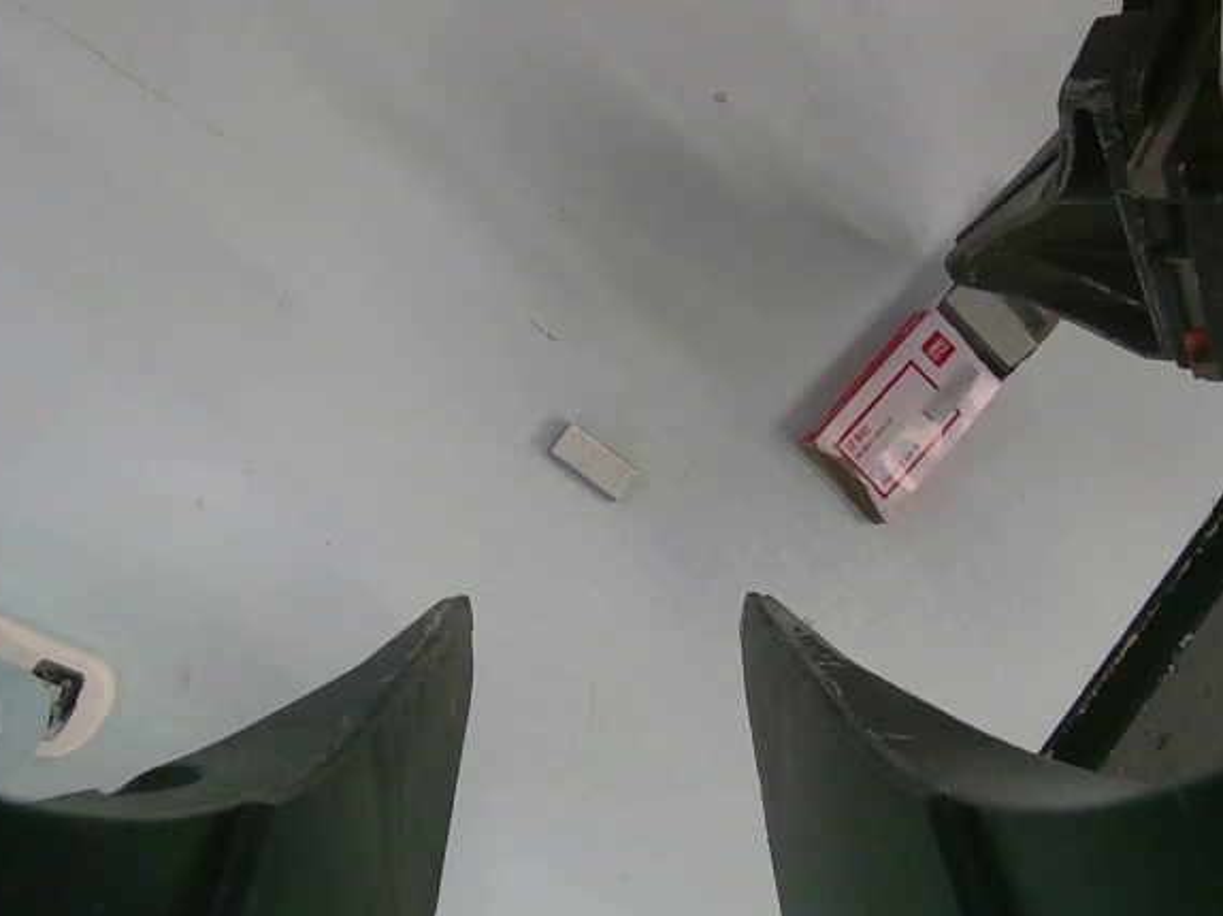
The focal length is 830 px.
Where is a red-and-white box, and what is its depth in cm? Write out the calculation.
Position in the image: (925, 388)
Edge pixels: (841, 485), (965, 344)
Size in the image = √((965 - 841)² + (485 - 344)²) = 188 px
Real size ≈ 6.9 cm
Depth = focal length × real size / size in the image = 830 × 6.9 / 188 = 30.5 cm
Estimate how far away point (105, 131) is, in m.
0.241
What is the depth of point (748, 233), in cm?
29.2
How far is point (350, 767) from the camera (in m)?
0.081
